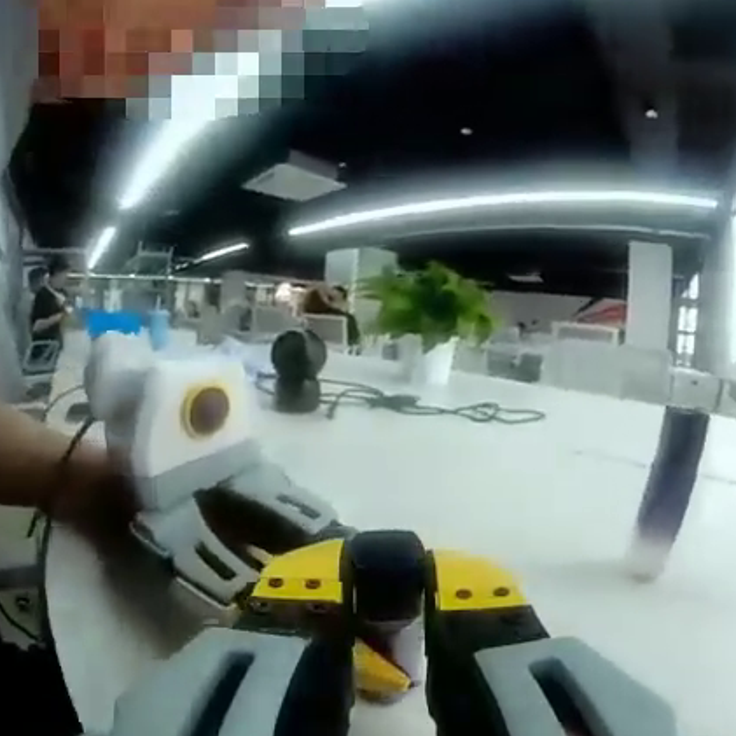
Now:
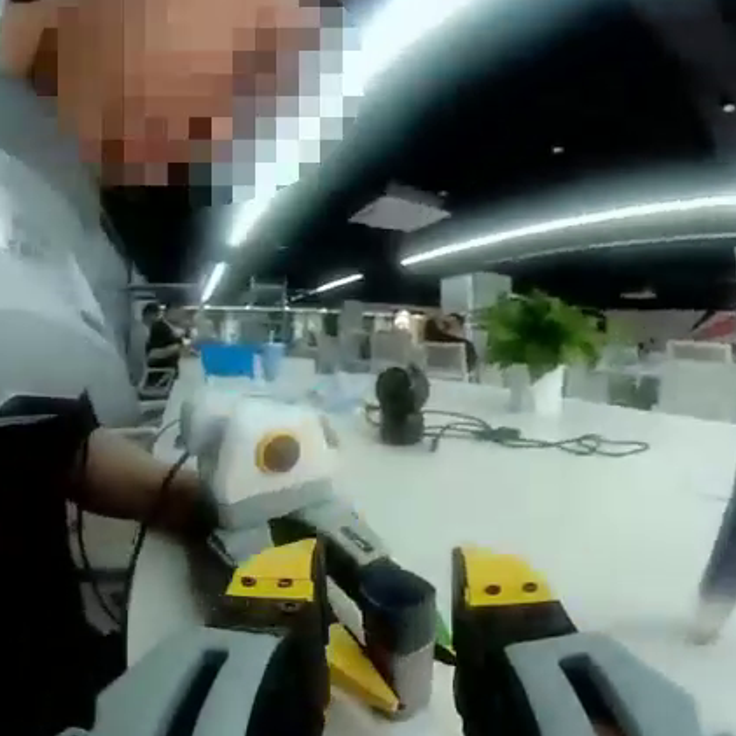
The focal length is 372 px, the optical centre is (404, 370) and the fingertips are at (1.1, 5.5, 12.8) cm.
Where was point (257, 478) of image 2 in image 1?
[183, 443]
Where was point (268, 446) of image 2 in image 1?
[195, 402]
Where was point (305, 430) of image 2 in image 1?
[234, 382]
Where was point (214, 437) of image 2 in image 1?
[130, 395]
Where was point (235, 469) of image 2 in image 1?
[158, 432]
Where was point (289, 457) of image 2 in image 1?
[217, 415]
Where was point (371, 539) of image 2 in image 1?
[316, 505]
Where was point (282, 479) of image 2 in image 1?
[209, 444]
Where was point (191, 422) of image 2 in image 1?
[98, 379]
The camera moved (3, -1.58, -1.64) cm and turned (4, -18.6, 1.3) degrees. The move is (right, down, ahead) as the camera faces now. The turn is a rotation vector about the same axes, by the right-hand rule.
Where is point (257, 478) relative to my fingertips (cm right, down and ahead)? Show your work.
Same point in image 1: (183, 443)
Lens distortion: too large to triangulate
Depth by eye ≈ 18.0 cm
Right of the camera ≈ -7.7 cm
Down from the camera ≈ 5.7 cm
Offset = (right, down, depth) − fingertips = (-7.7, 5.7, 18.0) − (1.1, 5.5, 12.8) = (-8.8, 0.2, 5.2) cm
Between the fingers? no
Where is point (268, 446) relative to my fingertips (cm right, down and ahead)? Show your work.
Same point in image 1: (195, 402)
Lens distortion: too large to triangulate
Depth by eye ≈ 18.1 cm
Right of the camera ≈ -7.0 cm
Down from the camera ≈ 4.0 cm
Offset = (right, down, depth) − fingertips = (-7.0, 4.0, 18.1) − (1.1, 5.5, 12.8) = (-8.1, -1.5, 5.3) cm
Between the fingers? no
